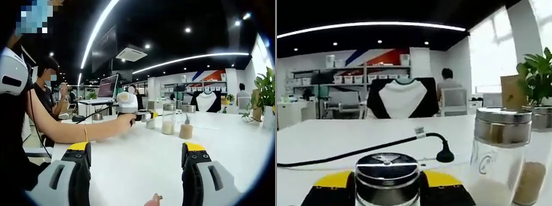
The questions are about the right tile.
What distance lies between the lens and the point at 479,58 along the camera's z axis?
3.605m

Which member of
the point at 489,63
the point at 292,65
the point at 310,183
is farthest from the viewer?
the point at 292,65

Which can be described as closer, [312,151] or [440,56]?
[312,151]

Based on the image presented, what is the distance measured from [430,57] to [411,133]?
4955 mm

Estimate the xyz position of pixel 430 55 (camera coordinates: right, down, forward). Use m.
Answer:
(0.592, -1.629, 5.181)

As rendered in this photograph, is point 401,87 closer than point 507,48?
Yes

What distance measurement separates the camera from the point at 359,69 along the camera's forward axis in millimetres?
4682

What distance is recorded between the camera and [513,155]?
0.319 feet

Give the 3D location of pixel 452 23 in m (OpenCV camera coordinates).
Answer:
(1.142, -2.179, 3.849)

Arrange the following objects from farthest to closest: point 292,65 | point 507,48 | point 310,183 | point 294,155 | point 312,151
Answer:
point 292,65
point 507,48
point 312,151
point 294,155
point 310,183

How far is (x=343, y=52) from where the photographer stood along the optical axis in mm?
4744

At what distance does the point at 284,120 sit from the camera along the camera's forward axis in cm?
221.3

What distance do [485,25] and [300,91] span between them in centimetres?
570.8

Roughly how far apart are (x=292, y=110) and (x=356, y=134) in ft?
9.175

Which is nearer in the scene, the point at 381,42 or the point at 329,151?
the point at 329,151

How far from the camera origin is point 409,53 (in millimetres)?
5072

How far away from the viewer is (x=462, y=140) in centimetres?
44.8

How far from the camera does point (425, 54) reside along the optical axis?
511.9cm

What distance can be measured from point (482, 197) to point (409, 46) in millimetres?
5309

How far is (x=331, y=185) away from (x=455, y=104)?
8.163 ft

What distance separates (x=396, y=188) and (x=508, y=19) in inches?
133.94

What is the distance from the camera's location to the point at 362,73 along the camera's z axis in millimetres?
4735

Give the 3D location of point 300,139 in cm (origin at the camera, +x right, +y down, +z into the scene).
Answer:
(-34.7, 11.4, 38.1)
